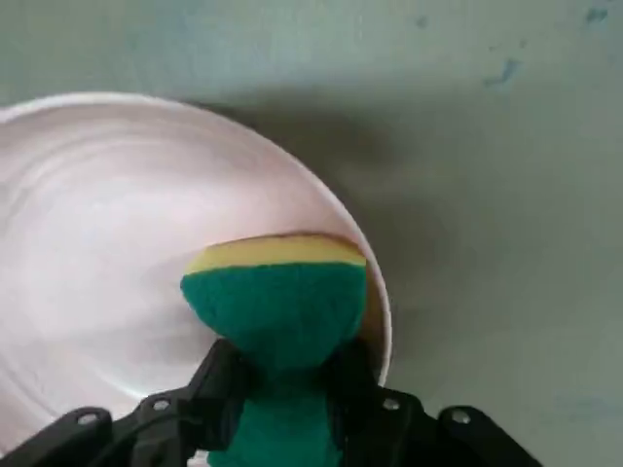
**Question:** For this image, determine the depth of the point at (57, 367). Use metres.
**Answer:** approx. 0.182 m

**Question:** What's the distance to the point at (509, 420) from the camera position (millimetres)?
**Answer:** approx. 199 mm

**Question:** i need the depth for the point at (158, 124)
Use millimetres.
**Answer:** approx. 134 mm

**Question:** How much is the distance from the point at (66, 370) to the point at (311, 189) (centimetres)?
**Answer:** approx. 15.3 cm

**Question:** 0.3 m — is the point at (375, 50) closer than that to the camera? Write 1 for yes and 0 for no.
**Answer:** 1

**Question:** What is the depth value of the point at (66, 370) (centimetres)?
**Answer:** approx. 18.2 cm

